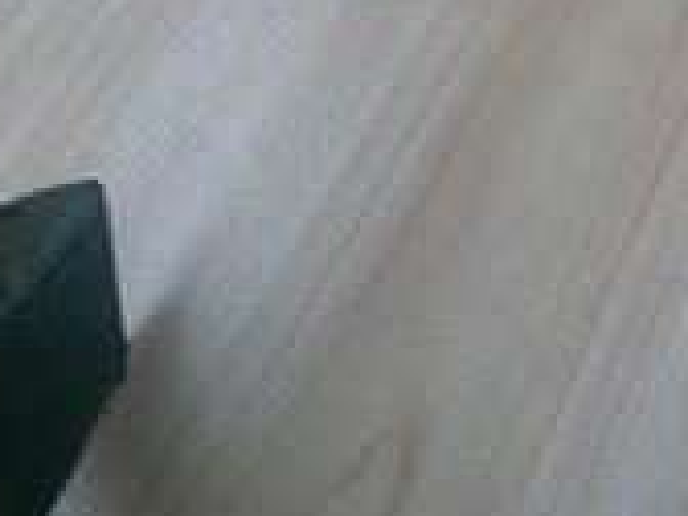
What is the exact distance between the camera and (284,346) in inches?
4.02

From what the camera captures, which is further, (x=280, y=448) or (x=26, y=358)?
(x=280, y=448)

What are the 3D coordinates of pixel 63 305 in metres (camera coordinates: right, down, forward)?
(-0.025, 0.004, 0.082)

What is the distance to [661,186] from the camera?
0.354 ft

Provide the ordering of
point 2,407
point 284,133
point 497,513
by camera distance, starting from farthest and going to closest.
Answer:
point 284,133
point 497,513
point 2,407

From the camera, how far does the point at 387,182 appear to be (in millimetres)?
110

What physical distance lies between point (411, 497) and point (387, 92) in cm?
5.2

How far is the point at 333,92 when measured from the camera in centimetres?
11.6

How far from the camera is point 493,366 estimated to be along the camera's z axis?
0.328ft

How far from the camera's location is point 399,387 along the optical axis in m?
0.100

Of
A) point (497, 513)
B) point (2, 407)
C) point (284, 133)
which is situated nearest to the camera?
point (2, 407)

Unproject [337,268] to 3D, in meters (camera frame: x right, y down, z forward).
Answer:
(0.000, 0.001, 0.106)

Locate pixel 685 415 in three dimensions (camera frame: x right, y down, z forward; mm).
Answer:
(38, 18, 96)

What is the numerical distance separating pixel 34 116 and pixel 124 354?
3.6 cm

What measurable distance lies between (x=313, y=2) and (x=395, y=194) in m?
0.032

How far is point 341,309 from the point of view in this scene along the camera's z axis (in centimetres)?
10.4

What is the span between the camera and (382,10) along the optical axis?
0.121 metres

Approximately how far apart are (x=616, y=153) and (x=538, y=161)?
1.0 cm

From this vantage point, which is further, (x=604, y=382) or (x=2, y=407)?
(x=604, y=382)

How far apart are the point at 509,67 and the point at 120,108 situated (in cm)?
5.1

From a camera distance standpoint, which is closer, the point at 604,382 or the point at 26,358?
the point at 26,358

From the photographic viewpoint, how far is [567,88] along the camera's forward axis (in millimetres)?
114

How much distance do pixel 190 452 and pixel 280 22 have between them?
5.8cm
